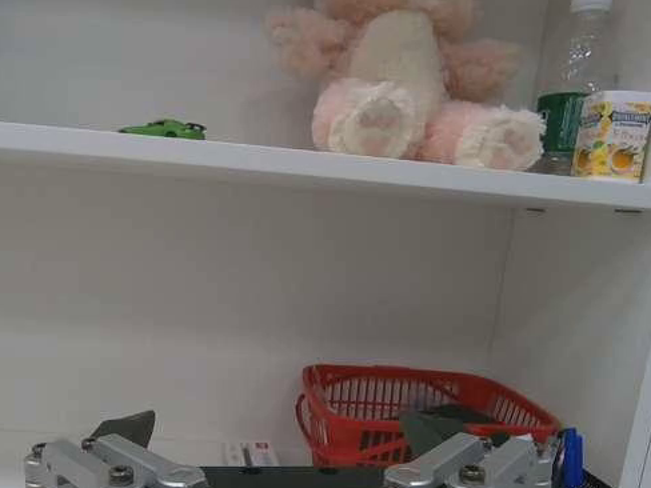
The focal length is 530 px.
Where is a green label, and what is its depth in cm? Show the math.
Pixel: (559, 110)
Edge pixels: (562, 94), (562, 151)
Span in the image = 151 - 94 = 57 px
Actual span ≈ 5.3 cm
Depth = focal length · actual span / span in the image = 530 · 5.3 / 57 = 49.3 cm
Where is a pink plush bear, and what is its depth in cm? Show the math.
Pixel: (380, 36)
Edge pixels: (292, 71), (515, 71)
Span in the image = 515 - 292 = 223 px
Actual span ≈ 22.0 cm
Depth = focal length · actual span / span in the image = 530 · 22.0 / 223 = 52.3 cm
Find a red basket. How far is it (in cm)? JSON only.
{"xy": [351, 394], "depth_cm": 66.7}
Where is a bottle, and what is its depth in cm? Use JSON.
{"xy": [579, 60], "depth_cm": 48.7}
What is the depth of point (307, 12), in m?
0.498
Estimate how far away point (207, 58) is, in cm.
59.5
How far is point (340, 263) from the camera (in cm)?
64.5
